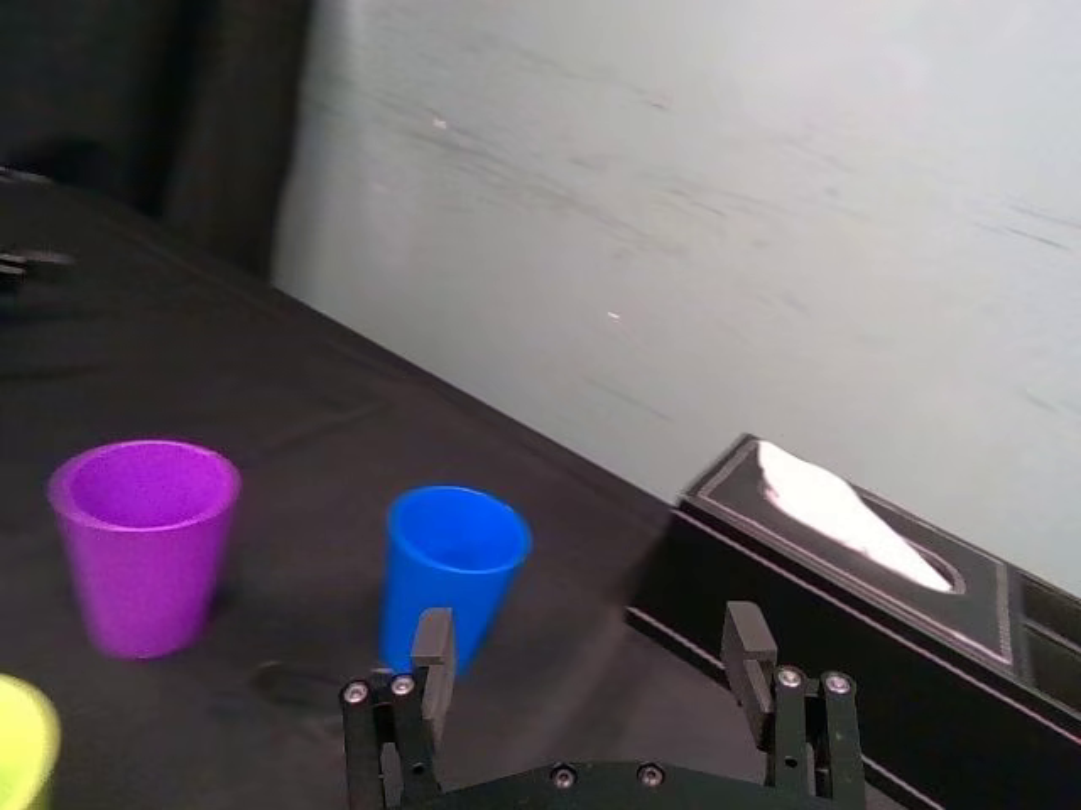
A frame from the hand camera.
How much length does the purple cup have? Roughly is fine. Answer in a sentence.
Answer:
I'd guess 95 mm.
I want the one farther from the camera, the purple cup or the black tissue box. Answer in a sentence.
Answer:
The black tissue box is further.
